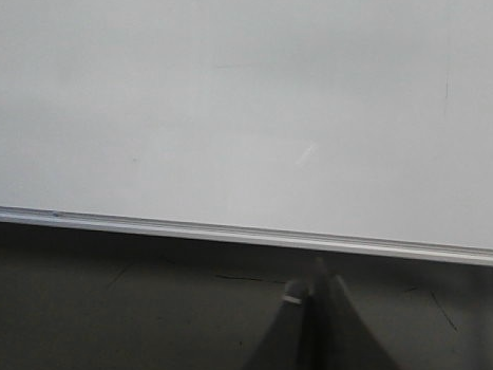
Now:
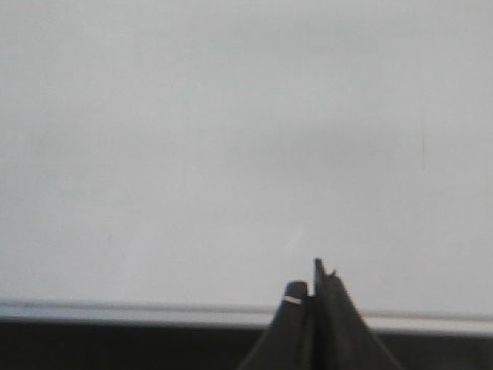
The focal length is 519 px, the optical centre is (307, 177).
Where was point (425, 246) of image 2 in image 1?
[439, 183]
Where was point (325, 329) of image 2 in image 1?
on the gripper
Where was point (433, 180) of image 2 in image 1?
[454, 120]
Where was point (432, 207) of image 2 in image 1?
[450, 146]
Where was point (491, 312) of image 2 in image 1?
out of view
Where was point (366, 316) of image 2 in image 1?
[376, 242]
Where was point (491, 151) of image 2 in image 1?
out of view
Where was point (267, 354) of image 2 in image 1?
on the gripper
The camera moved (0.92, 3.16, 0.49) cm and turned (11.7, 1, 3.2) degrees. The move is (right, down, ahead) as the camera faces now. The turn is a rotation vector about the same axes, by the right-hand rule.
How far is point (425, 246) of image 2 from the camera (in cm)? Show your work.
Same point in image 1: (439, 183)
Lens distortion: small
Corrected for the turn = (439, 183) rotated by (-11.7, -1, -3.2) degrees = (435, 283)
Disparity in y = 283 - 246 = 37 px
Pixels from centre = 283 - 177 = 106 px
Depth = (focal length * move down - pixels from centre * move ahead) / disparity = (519 * 3.16 - 106 * 0.49) / 37 = (1640.04 - 51.94) / 37 = 1588.1 / 37 = 42.9 cm
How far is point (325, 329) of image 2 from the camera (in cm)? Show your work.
Same point in image 1: it moves with the camera, so can't triangulate
Depth by eye: about 9.0 cm
